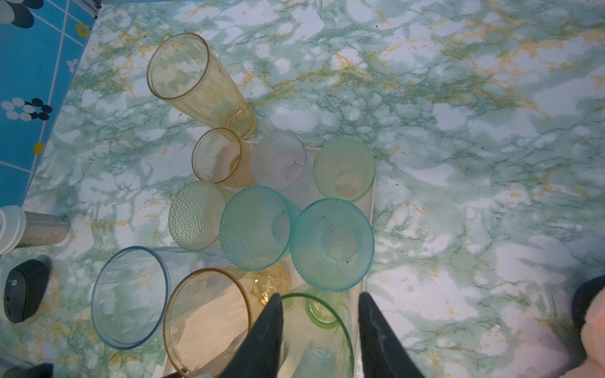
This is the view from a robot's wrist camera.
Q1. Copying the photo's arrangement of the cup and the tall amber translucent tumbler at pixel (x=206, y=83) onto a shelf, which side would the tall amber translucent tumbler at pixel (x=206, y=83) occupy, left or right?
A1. left

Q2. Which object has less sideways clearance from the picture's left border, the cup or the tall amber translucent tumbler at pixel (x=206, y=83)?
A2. the tall amber translucent tumbler

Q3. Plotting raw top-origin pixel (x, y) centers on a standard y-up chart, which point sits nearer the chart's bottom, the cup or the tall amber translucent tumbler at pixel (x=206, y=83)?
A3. the tall amber translucent tumbler

